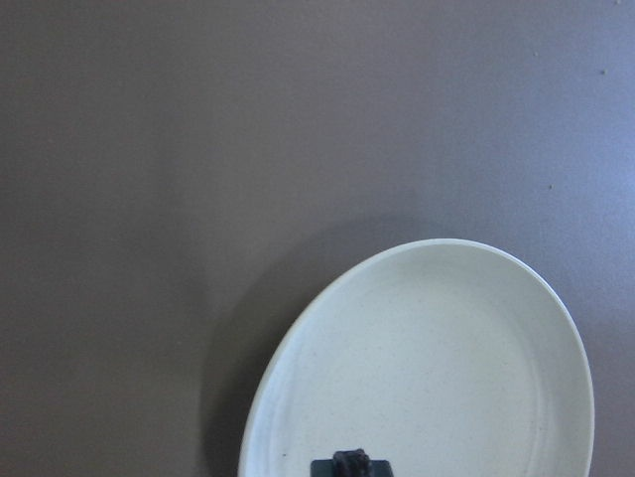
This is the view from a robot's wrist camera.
Point 457,223 — depth in cm?
Answer:
28.2 centimetres.
Check if point 606,218 is closer to camera than point 486,350. (Y/N)
Answer:
N.
distance from camera to point 621,23 in cm?
Answer:
33.5 centimetres.
